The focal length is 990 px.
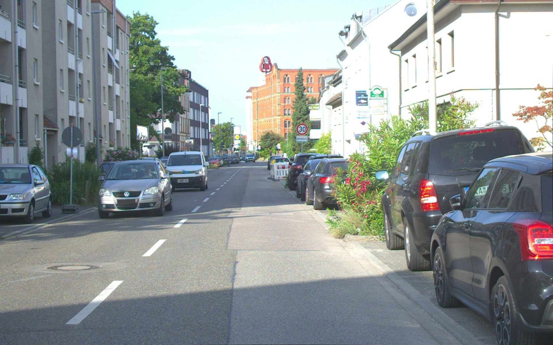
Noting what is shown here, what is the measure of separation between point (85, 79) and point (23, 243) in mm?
43113

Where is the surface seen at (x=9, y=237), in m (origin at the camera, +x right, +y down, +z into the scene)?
(-5.15, 1.33, 19.16)

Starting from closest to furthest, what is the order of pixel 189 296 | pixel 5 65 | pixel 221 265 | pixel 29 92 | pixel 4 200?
1. pixel 189 296
2. pixel 221 265
3. pixel 4 200
4. pixel 5 65
5. pixel 29 92

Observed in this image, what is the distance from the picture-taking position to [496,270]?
683 centimetres

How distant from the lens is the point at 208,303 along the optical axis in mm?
10080

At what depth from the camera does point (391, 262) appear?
1386 cm

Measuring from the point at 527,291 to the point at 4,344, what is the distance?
4.11 m

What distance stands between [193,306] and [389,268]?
3961mm

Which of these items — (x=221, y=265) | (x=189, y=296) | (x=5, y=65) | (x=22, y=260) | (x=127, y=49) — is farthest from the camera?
(x=127, y=49)

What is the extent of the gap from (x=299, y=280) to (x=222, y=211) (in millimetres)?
14367

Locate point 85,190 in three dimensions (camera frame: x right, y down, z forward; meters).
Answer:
(-5.96, 0.68, 31.12)

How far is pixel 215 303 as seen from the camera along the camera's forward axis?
1013cm

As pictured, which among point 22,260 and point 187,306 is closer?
point 187,306

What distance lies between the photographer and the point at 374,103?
202 feet

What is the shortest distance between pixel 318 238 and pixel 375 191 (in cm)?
134

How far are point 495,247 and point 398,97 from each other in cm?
5472

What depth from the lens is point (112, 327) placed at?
8.69 metres

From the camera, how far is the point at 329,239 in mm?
17672

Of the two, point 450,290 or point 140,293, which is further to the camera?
point 140,293

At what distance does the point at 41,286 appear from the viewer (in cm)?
1137

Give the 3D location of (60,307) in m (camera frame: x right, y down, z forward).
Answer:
(-2.12, 1.37, 9.78)

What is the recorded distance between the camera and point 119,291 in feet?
36.2

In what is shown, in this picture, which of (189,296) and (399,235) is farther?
(399,235)
